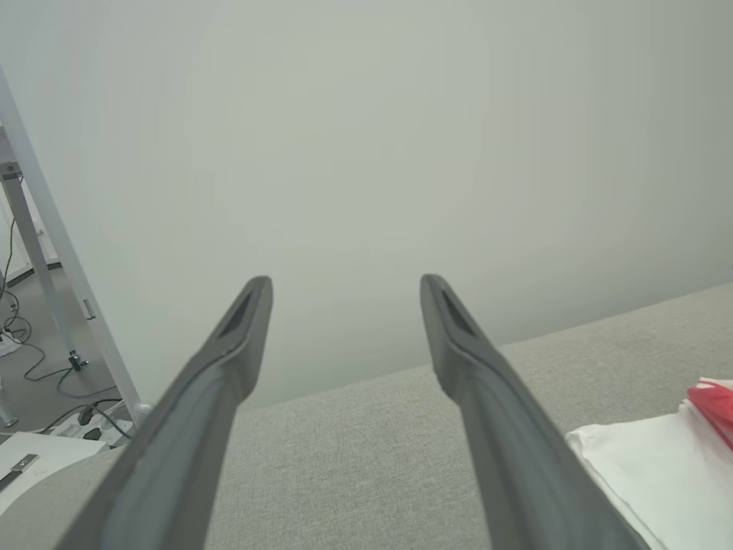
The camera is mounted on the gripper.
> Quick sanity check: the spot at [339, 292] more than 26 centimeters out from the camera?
Yes
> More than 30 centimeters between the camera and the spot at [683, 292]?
Yes
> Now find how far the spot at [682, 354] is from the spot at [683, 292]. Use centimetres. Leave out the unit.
38.5
